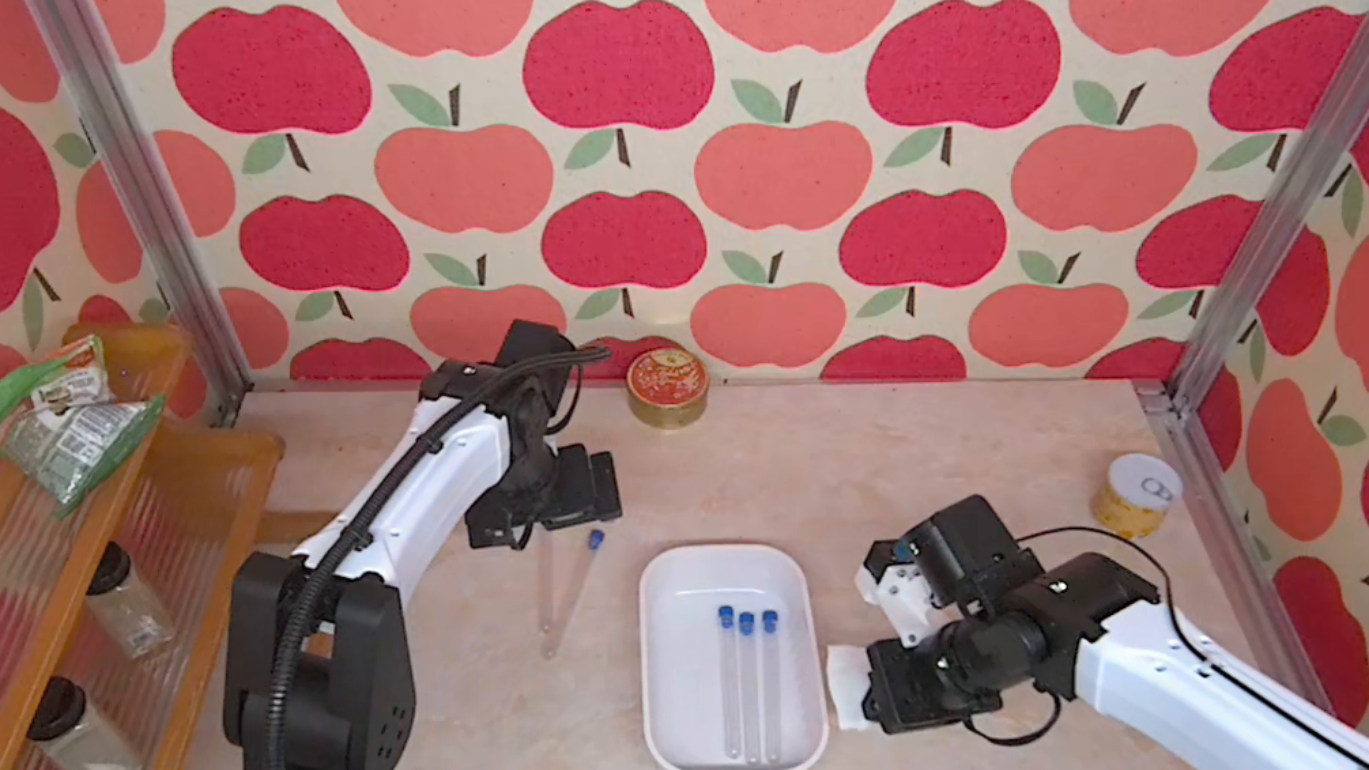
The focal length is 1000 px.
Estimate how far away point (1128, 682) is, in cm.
55.4
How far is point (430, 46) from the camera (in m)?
0.944
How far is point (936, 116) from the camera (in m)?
1.012
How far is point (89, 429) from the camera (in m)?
0.745
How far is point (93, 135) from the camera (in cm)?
96.8
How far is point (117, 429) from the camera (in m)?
0.755
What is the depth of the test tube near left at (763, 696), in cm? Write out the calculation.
Edge pixels: (763, 634), (763, 758)
Real size ≈ 12.2 cm
Size in pixels = 758 - 634 = 124 px
Depth = focal length × real size / size in pixels = 1000 × 12.2 / 124 = 98.4 cm
